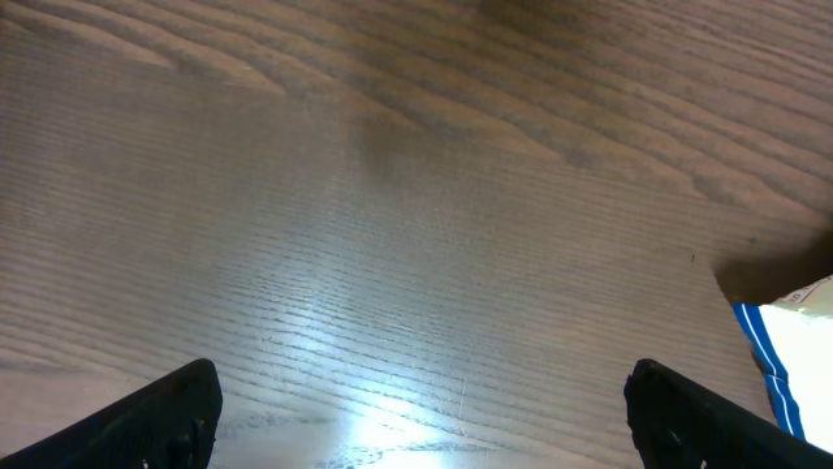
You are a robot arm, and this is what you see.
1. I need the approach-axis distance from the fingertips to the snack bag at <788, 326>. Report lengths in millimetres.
140
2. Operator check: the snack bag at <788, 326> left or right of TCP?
right
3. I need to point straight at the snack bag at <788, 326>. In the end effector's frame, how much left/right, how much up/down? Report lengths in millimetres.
right: 231 / down: 94
